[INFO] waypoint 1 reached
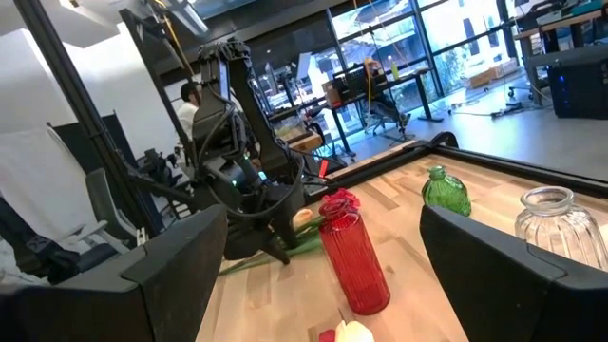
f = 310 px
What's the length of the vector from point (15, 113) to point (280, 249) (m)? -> 3.68
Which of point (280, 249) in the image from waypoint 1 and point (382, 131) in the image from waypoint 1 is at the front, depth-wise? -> point (280, 249) in the image from waypoint 1
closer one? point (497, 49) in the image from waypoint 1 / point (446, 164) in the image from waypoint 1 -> point (446, 164) in the image from waypoint 1
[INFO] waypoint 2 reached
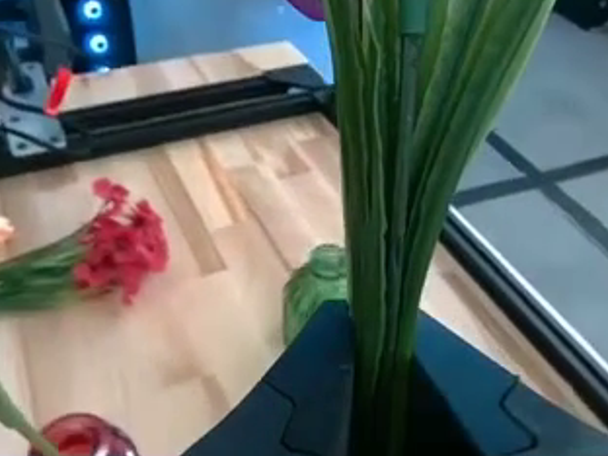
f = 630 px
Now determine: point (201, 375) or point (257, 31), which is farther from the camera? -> point (257, 31)
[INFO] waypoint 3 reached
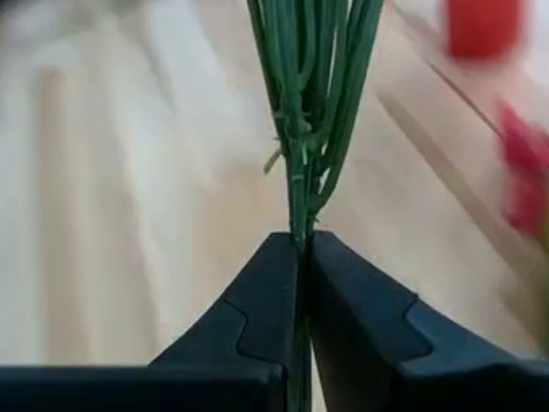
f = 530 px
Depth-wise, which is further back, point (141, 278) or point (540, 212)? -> point (141, 278)
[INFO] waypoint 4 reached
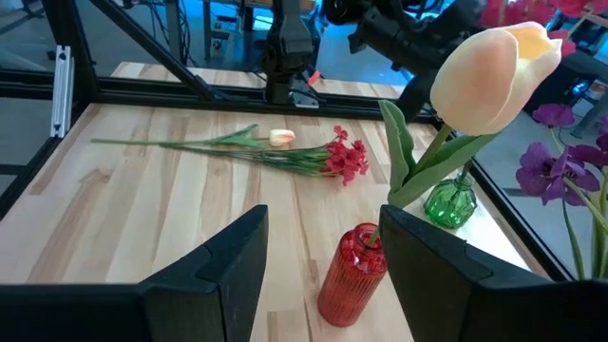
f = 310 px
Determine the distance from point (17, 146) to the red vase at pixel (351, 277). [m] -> 0.53
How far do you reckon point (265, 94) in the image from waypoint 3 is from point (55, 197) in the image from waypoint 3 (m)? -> 0.17
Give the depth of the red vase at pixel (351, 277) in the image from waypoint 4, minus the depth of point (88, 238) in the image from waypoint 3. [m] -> -0.07
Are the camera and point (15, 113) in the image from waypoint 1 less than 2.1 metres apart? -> no
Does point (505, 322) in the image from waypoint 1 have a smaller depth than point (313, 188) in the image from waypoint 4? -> yes
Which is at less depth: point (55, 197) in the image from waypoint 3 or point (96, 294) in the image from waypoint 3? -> point (96, 294) in the image from waypoint 3
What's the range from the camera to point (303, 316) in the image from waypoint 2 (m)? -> 0.45
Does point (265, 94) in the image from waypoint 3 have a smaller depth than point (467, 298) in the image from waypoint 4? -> no
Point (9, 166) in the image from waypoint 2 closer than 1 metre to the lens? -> yes
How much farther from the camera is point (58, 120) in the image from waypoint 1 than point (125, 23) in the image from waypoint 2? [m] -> 0.88
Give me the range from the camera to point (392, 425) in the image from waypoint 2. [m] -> 0.09
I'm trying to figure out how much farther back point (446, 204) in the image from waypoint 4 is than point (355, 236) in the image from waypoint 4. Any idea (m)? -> 0.18
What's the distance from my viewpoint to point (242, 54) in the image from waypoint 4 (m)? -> 2.63
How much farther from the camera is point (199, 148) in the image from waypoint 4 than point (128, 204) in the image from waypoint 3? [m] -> 0.17
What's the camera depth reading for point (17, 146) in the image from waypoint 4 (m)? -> 0.47
